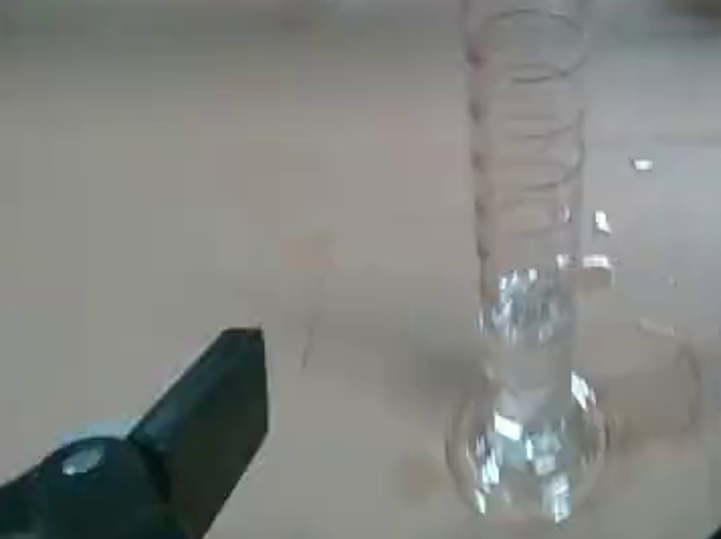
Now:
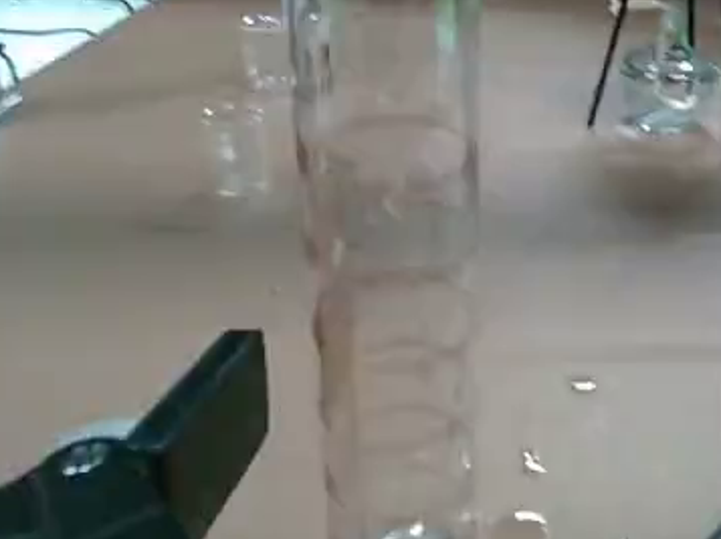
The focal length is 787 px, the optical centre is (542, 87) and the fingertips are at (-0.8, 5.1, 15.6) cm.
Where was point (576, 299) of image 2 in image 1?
[637, 91]
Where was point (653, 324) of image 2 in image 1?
[703, 114]
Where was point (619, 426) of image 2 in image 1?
[670, 199]
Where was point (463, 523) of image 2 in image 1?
[567, 275]
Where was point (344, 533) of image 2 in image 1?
[488, 280]
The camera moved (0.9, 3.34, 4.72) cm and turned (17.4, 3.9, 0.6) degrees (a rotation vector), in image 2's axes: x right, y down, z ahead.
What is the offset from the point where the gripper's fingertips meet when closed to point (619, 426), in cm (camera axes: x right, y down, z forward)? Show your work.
Match in image 1: (670, 199)
Lens distortion: small, but the parallax is too slight for a reliable depth
Estimated depth ≈ 31.7 cm
Right of the camera = (x - centre x) · depth / focal length = (619 - 542) · 31.7 / 787 = 3.1 cm
Down from the camera = (y - centre y) · depth / focal length = (426 - 87) · 31.7 / 787 = 13.7 cm
From the fingertips = (right, down, depth) - fingertips = (3.1, 13.7, 31.7) - (-0.8, 5.1, 15.6) = (3.9, 8.6, 16.1) cm
If I closed now, would that point be between the fingertips? no
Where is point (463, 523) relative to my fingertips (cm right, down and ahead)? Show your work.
Match in image 1: (567, 275)
Lens distortion: small
With the camera's turn undone = (567, 275) rotated by (-17.4, -3.9, -0.6) degrees = (516, 557)
Parallax in x = 516 - 463 = 53 px
Pixels from centre = 516 - 542 = -26 px
Depth = (focal length · move right - pixels from centre · move ahead) / parallax = (787 · 0.9 - (-26) · 4.72) / 53 = (708.3 - (-122.72)) / 53 = 831.02 / 53 = 15.7 cm
Right of the camera = (x - centre x) · depth / focal length = (463 - 542) · 15.7 / 787 = -1.6 cm
Down from the camera = (y - centre y) · depth / focal length = (523 - 87) · 15.7 / 787 = 8.7 cm
From the fingertips = (right, down, depth) - fingertips = (-1.6, 8.7, 15.7) - (-0.8, 5.1, 15.6) = (-0.8, 3.6, 0.1) cm
If I closed now, would that point be between the fingertips? no
